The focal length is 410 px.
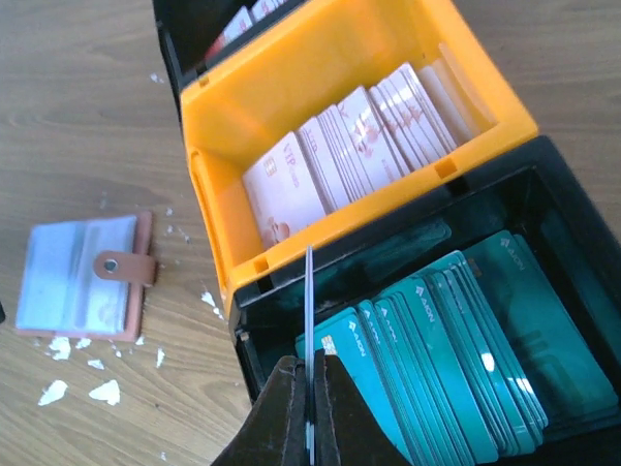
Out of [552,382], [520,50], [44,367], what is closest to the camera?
[552,382]

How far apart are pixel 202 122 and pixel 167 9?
0.121 m

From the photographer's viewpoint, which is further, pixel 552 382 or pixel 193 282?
pixel 193 282

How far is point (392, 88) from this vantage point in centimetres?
23.8

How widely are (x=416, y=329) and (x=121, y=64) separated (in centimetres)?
38.0

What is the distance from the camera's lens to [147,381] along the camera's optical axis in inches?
11.65

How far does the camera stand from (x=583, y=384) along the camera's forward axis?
176 millimetres

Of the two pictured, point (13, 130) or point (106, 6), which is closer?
point (106, 6)

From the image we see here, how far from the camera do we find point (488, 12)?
9.66 inches

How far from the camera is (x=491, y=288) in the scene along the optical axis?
0.199 metres

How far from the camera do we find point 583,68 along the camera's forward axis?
21.5cm

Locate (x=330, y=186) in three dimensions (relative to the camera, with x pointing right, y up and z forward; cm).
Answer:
(1.2, 2.8, 24.1)

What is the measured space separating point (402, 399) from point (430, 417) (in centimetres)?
1.5

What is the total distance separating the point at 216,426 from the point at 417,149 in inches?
8.47

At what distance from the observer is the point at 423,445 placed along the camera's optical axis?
0.182 metres

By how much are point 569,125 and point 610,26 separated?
0.057 metres

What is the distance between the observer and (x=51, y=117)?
0.435 meters

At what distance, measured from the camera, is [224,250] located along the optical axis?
22.3 centimetres

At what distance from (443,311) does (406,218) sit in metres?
0.063

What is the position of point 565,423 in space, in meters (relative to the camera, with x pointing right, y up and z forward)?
(0.113, -0.084, 0.176)

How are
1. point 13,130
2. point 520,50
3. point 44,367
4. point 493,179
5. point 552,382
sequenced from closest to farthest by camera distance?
point 493,179, point 552,382, point 520,50, point 44,367, point 13,130

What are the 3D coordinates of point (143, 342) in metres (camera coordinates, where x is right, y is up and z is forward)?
(-0.128, -0.084, 0.306)

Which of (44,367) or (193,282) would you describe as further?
(44,367)
